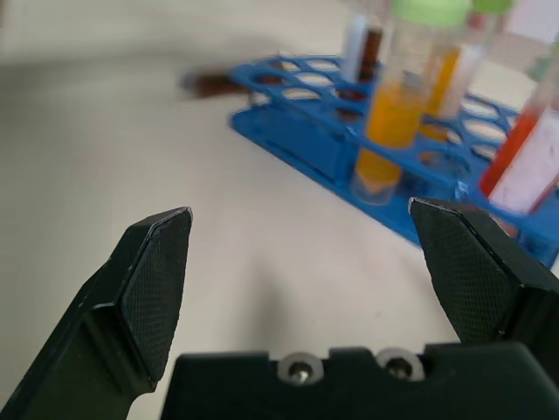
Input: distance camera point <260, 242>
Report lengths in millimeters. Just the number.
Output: 194
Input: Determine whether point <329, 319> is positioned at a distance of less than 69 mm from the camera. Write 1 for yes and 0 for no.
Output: 0
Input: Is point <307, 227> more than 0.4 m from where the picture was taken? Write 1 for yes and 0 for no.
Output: 0
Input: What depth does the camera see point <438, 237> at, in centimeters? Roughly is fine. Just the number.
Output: 9
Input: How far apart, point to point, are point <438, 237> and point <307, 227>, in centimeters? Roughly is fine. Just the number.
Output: 12
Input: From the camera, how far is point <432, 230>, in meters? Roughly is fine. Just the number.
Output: 0.09
